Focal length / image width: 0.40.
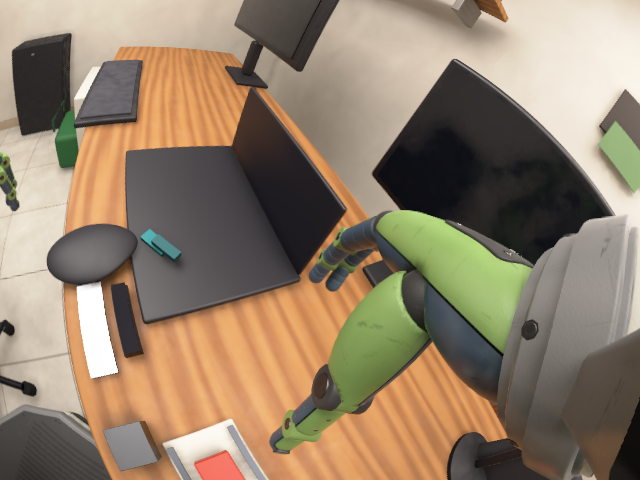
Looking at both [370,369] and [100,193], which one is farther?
[100,193]

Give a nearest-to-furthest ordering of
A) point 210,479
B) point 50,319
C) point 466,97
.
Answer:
1. point 210,479
2. point 466,97
3. point 50,319

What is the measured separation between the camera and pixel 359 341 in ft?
0.267

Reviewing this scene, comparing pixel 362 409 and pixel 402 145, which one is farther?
pixel 402 145

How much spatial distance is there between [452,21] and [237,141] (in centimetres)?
134.0

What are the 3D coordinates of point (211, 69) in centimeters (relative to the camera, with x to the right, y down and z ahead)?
(-58.6, -92.1, 110.0)

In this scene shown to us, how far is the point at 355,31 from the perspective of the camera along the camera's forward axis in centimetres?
141.1

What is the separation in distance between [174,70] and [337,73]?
1.158 m

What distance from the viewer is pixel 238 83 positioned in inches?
41.74

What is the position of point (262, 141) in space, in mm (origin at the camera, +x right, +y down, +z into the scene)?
(-132, -226, 554)

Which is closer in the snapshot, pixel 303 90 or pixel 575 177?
pixel 575 177

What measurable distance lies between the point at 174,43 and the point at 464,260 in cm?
255.2

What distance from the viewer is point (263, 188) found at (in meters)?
0.580

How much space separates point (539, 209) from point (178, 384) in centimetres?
66.0

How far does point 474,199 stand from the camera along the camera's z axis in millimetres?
434

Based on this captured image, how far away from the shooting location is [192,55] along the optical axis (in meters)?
1.164

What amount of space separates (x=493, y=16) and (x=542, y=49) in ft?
1.027

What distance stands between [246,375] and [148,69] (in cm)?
135.1

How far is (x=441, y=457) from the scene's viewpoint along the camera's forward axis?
38.3 cm

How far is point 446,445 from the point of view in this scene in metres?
0.407

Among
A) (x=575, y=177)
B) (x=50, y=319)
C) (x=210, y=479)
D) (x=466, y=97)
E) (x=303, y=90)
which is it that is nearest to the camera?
(x=210, y=479)

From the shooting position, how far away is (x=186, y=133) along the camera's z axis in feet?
2.231

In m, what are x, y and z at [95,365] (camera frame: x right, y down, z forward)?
(-0.338, 0.189, 0.252)
